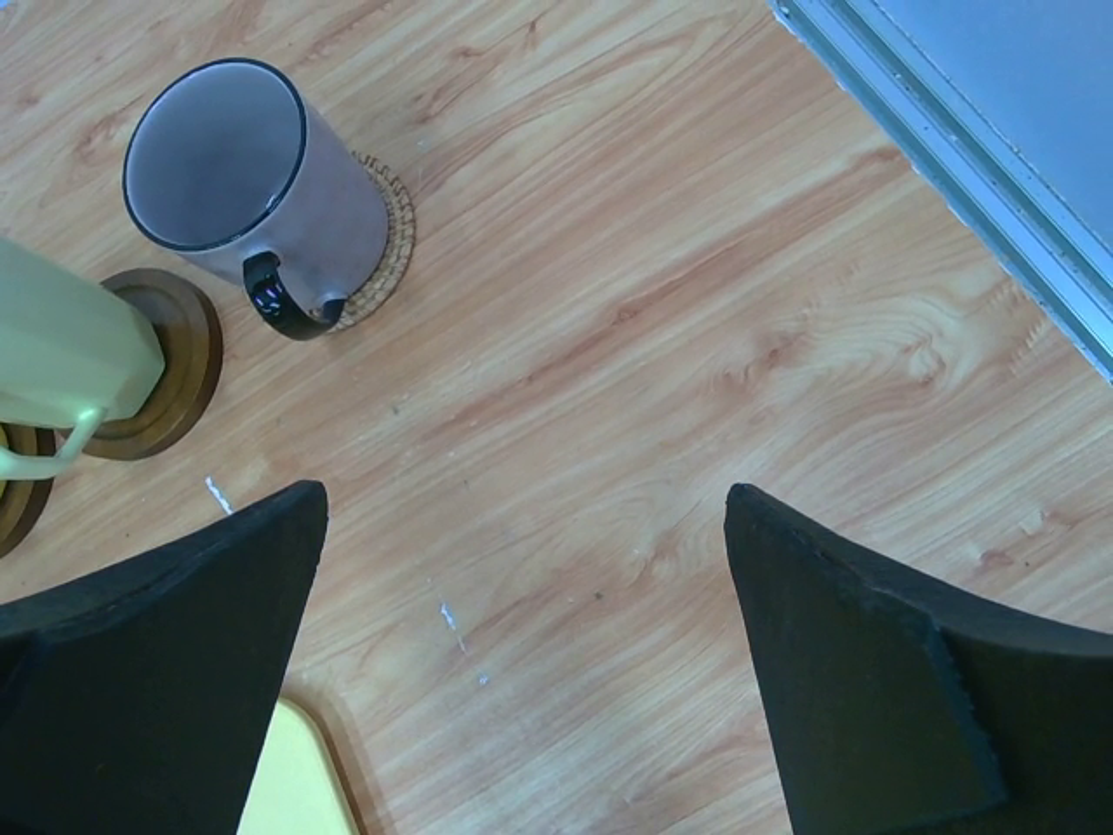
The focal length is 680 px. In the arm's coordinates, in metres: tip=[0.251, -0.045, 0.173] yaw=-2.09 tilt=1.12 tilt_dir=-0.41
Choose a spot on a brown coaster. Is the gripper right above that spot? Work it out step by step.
Brown coaster: at (179, 312)
Going straight down, the gripper lands at: (618, 540)
Gap right in the picture ≈ -0.239 m
Gap up in the picture ≈ 0.125 m
Picture right, in the arm's axes = (cos(yaw), sin(yaw)) = (cos(-2.09), sin(-2.09)) = (-0.496, -0.868)
Picture up, in the arm's axes = (-sin(yaw), cos(yaw)) = (0.868, -0.496)
Move = gap right * picture right + gap up * picture up = -0.239 * (-0.496, -0.868) + 0.125 * (0.868, -0.496) = (0.227, 0.145) m
Target = tip + move = (0.251, -0.045) + (0.227, 0.145) = (0.478, 0.100) m
Length of the move = sqrt(0.227^2 + 0.145^2) = 0.269 m
Lined up (within 0.02 m)? 0.269 >= 0.02, so no
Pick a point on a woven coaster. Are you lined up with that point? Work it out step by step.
Woven coaster: at (388, 273)
Going straight down, the gripper lands at: (618, 540)
Gap right in the picture ≈ -0.116 m
Gap up in the picture ≈ 0.136 m
Picture right, in the arm's axes = (cos(yaw), sin(yaw)) = (cos(-2.09), sin(-2.09)) = (-0.496, -0.868)
Picture up, in the arm's axes = (-sin(yaw), cos(yaw)) = (0.868, -0.496)
Move = gap right * picture right + gap up * picture up = -0.116 * (-0.496, -0.868) + 0.136 * (0.868, -0.496) = (0.176, 0.033) m
Target = tip + move = (0.251, -0.045) + (0.176, 0.033) = (0.427, -0.012) m
Length of the move = sqrt(0.176^2 + 0.033^2) = 0.179 m
Lined up (within 0.02 m)? 0.179 >= 0.02, so no
